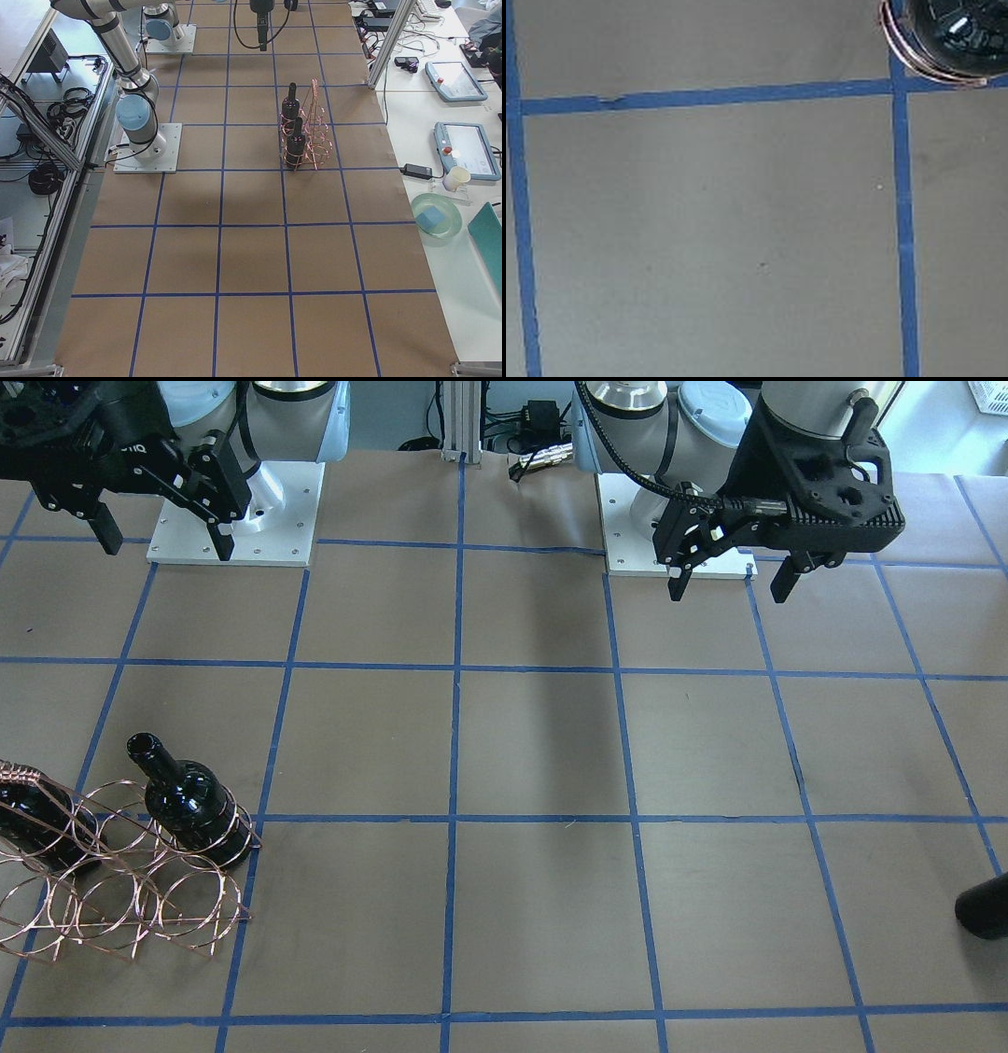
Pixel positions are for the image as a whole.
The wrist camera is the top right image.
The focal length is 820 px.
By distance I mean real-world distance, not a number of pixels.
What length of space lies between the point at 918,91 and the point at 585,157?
21.7 cm

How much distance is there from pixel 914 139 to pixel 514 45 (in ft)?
0.855

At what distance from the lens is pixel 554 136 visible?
54.6 centimetres

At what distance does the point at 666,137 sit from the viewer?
0.537 metres

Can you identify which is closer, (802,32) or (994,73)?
(994,73)

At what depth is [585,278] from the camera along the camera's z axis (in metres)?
0.554

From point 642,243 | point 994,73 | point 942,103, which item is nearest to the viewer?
point 994,73

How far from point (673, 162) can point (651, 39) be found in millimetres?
79

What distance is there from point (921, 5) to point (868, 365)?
0.271 meters

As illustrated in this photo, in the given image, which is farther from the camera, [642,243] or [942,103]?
[642,243]

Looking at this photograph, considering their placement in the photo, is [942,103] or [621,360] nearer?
[942,103]

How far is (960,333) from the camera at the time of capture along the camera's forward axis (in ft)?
1.726

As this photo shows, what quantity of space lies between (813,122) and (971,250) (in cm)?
13.1

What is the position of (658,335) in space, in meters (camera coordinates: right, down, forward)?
(-0.063, 0.095, 0.552)

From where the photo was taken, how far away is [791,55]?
52.1cm

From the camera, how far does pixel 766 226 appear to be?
0.535m

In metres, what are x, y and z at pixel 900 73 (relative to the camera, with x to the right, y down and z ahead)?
(0.090, -0.073, 0.513)

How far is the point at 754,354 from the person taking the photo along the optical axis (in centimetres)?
54.6

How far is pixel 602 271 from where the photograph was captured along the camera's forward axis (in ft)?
1.810

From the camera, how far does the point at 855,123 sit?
52.0 cm

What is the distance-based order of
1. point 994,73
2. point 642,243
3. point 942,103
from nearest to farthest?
point 994,73, point 942,103, point 642,243

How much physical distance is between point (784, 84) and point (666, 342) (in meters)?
0.184

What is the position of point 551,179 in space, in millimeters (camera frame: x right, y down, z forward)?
(-130, -7, 549)
